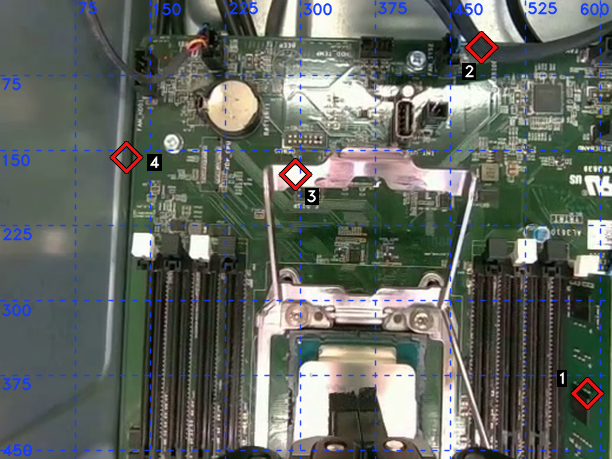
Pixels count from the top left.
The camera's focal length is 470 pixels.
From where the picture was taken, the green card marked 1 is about 15.2 cm away.
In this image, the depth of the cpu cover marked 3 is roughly 13.9 cm.
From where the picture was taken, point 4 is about 18.4 cm away.
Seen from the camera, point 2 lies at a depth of 16.0 cm.
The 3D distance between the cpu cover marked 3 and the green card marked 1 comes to 12.1 cm.
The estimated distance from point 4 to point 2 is 13.9 cm.
